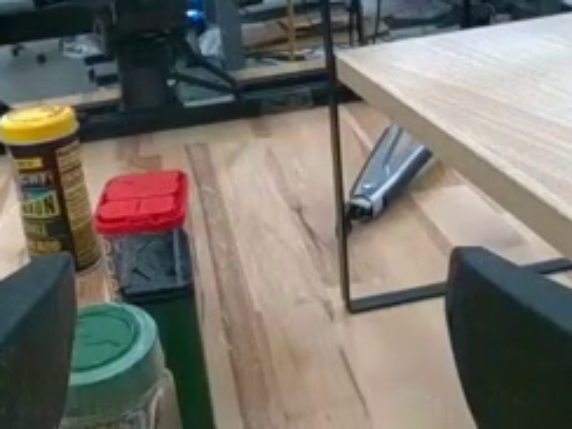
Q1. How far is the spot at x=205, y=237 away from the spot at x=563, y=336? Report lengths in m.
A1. 0.455

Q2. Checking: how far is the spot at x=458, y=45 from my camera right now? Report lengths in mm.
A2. 360

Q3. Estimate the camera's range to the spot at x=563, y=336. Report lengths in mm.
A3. 83

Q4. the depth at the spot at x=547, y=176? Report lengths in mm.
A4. 230

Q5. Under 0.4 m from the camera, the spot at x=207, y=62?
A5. no

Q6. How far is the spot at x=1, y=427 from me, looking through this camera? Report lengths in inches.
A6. 3.0

